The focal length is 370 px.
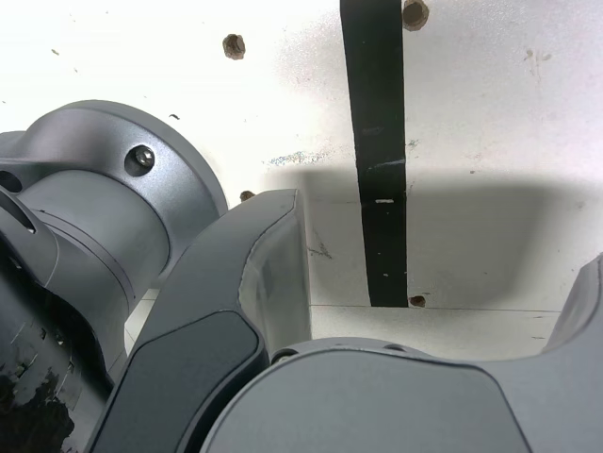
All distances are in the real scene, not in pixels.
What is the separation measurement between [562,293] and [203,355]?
181 millimetres

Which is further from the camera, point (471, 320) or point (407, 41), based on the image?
point (471, 320)

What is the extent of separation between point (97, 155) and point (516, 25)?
16.1 cm

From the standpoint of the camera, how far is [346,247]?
0.598 ft

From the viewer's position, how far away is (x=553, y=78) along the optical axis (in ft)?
0.40

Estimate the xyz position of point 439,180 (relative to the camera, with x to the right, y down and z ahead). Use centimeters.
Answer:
(5.8, -1.9, 15.2)

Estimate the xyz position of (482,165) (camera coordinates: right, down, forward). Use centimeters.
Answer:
(7.3, -2.4, 14.5)

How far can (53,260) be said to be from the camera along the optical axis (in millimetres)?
114

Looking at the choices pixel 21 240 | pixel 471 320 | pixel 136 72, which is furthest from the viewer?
pixel 471 320

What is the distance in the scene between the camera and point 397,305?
0.20 meters

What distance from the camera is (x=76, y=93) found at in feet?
0.52

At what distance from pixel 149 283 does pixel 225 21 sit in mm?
113

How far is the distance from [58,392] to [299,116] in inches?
4.94

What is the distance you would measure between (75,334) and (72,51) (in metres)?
0.11

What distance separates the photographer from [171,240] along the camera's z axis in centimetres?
17.1

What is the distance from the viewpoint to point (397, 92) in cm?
13.5

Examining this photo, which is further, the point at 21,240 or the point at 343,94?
the point at 343,94

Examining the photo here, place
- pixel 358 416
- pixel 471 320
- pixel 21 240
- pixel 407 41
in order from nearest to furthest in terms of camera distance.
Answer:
pixel 358 416
pixel 21 240
pixel 407 41
pixel 471 320

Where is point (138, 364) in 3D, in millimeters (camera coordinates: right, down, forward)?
(-29, 25, 66)

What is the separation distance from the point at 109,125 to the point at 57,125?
0.95 inches

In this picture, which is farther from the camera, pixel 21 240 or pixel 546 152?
pixel 546 152

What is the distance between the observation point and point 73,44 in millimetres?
146

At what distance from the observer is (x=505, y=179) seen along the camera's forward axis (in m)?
0.15
